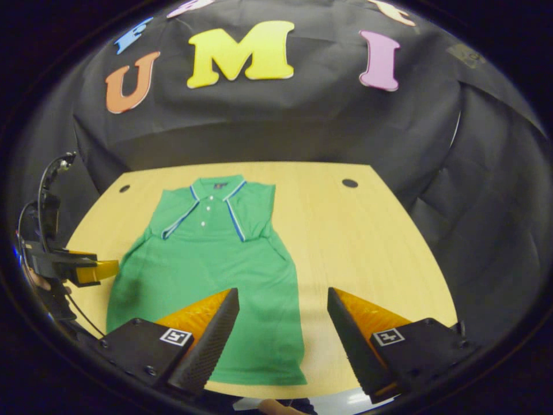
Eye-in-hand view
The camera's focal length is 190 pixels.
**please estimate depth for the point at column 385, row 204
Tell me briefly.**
About 479 mm from the camera.

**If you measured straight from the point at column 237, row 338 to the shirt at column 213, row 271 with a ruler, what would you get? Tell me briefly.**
My estimate is 148 mm.

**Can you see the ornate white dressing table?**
No

